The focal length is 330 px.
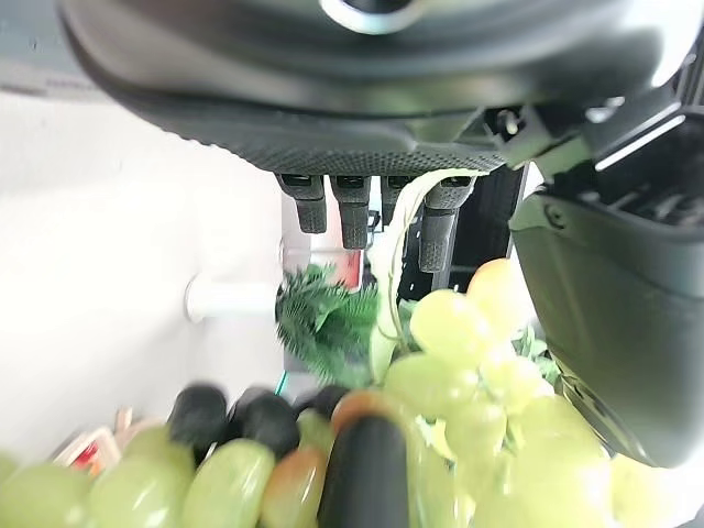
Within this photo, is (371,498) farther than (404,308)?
No

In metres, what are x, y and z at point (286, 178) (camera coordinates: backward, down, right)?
(-0.111, -0.032, -0.028)

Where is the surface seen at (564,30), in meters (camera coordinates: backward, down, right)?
(-0.042, -0.031, 0.025)

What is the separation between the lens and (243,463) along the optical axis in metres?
0.081

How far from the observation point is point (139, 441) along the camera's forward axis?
0.089 m

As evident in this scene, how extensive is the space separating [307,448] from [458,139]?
83 mm

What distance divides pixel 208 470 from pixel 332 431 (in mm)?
31

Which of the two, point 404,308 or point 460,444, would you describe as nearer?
point 460,444

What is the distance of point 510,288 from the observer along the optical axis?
89 millimetres

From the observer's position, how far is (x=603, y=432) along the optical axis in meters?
0.074

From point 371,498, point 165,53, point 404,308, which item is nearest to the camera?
point 165,53

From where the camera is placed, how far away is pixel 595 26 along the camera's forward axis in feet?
0.138

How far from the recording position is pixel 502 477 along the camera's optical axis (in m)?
0.073

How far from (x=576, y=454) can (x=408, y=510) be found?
0.038 metres

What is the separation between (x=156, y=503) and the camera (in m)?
0.076

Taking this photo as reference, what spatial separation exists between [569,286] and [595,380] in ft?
0.071

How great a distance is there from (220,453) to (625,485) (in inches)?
3.71

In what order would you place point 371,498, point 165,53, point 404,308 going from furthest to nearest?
point 404,308, point 371,498, point 165,53

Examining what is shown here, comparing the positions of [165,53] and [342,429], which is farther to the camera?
[342,429]

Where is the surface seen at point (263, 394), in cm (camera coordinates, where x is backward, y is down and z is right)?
(-9.7, 3.5, -3.1)

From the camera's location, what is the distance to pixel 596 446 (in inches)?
2.90

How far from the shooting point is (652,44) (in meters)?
0.043

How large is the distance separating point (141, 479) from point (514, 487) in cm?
8.6
